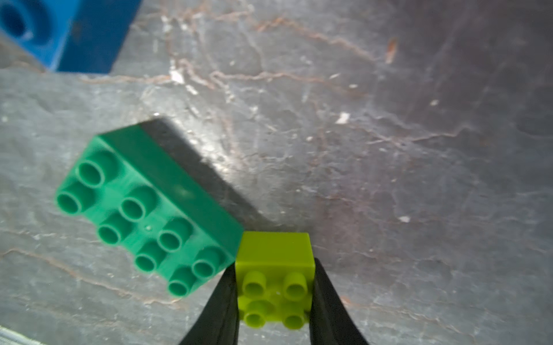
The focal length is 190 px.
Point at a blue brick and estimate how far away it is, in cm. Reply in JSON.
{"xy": [72, 34], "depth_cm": 5.3}
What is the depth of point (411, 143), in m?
0.08
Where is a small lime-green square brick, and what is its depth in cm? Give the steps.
Location: (275, 261)
Endpoints: (236, 279), (313, 281)
Size in pixels = √((313 - 236)² + (281 - 279)²) = 77 px
Actual size ≈ 3.1 cm
Distance from the camera = focal length · actual size / size in pixels = 190 · 3.1 / 77 = 7.6 cm
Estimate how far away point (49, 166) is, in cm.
8.9
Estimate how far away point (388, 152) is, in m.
0.08
